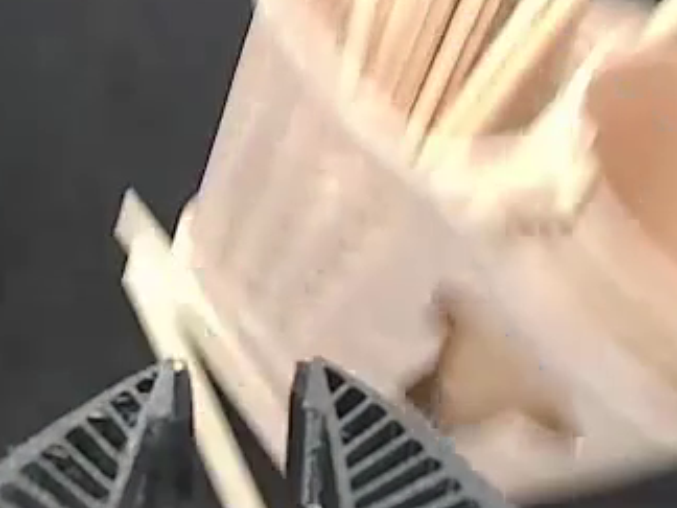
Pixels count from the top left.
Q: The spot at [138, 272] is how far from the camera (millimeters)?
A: 325 mm
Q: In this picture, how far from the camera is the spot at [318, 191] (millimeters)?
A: 240 mm
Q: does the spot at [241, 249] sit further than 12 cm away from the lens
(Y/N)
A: Y
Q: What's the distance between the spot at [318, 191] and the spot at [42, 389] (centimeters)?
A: 12.5 cm
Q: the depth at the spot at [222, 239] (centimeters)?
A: 29.9 cm
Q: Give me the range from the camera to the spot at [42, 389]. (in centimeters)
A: 30.2 cm
